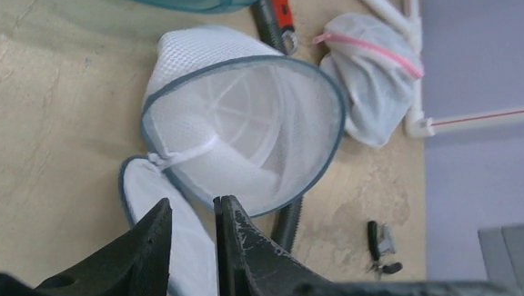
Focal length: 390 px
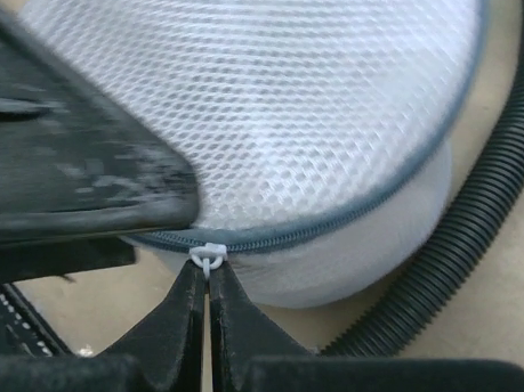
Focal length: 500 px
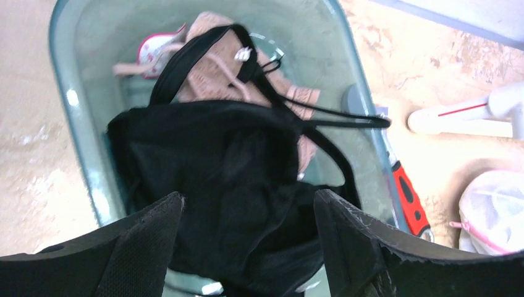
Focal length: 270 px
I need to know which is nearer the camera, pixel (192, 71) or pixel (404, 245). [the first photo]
pixel (192, 71)
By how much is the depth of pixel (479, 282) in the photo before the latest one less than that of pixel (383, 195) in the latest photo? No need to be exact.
11 cm
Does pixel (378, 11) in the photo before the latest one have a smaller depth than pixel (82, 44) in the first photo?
yes
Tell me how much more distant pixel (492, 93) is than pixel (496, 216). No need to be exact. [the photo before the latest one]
~4 cm
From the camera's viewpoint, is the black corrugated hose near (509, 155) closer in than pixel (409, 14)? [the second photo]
no
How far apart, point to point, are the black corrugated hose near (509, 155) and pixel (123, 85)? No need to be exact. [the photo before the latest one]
~19 cm
